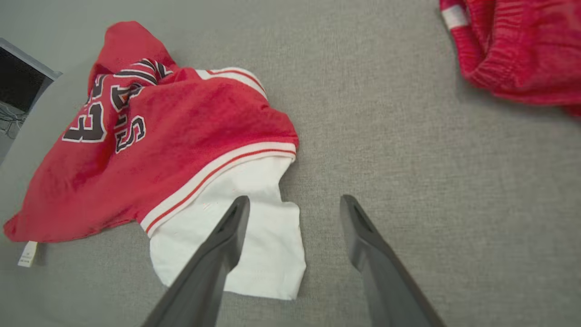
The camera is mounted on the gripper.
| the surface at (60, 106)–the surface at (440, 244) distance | 57.7 cm |
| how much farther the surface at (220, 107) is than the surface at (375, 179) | 2.3 cm |
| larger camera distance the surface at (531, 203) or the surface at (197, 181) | the surface at (197, 181) |
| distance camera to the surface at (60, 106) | 38.3 cm |
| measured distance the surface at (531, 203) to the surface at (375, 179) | 7.7 cm |
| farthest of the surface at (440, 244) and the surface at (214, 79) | the surface at (214, 79) |
